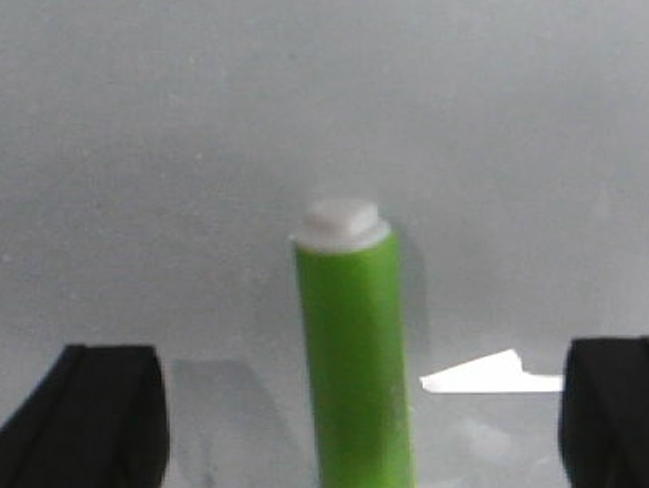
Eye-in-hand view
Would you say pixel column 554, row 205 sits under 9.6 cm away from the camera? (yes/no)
no
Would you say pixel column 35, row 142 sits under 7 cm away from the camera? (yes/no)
no
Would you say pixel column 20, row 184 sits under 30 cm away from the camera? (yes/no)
yes
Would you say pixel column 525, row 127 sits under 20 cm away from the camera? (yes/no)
yes
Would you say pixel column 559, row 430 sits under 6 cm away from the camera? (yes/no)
no
